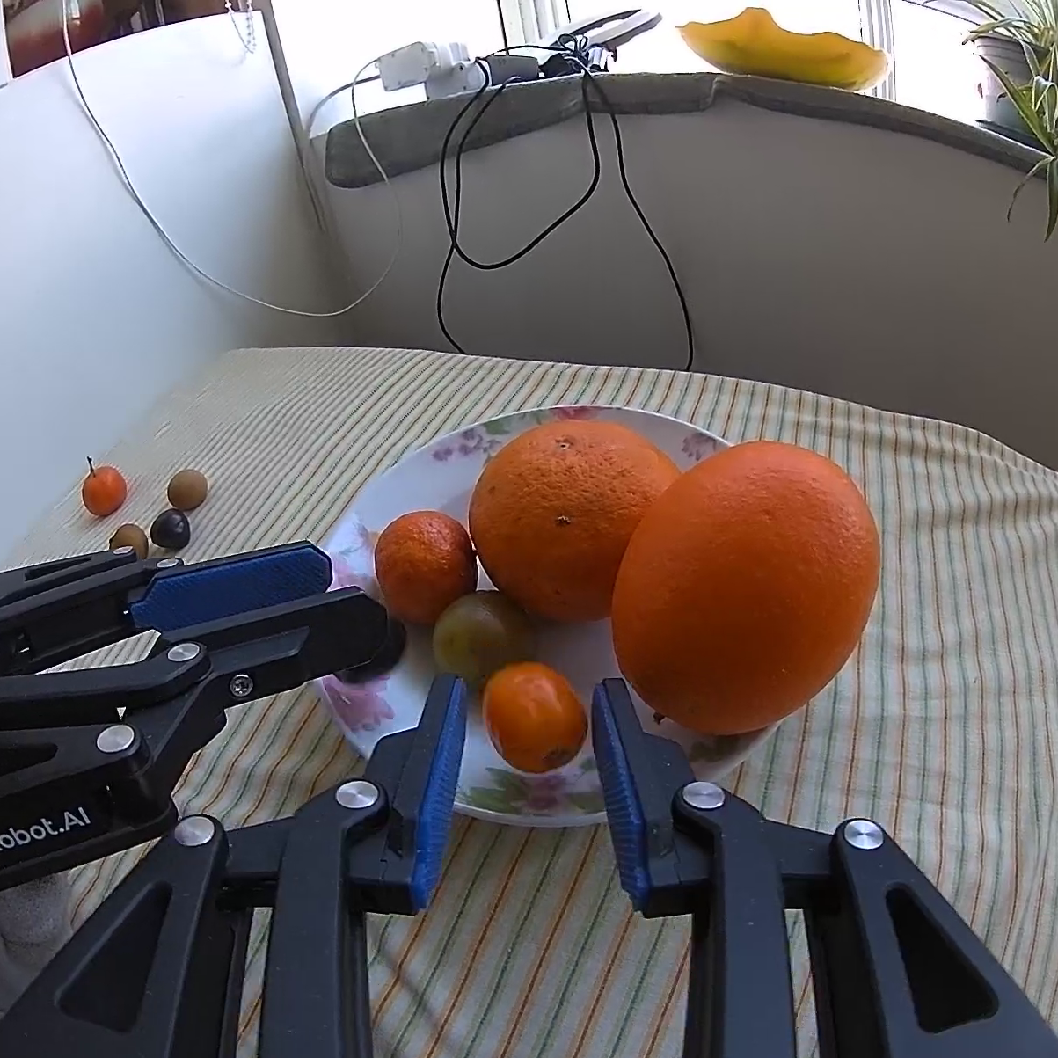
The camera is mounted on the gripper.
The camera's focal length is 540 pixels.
Q1. need width of the small orange fruit
A. 3.4 centimeters
B. 2.2 centimeters
A1. B.

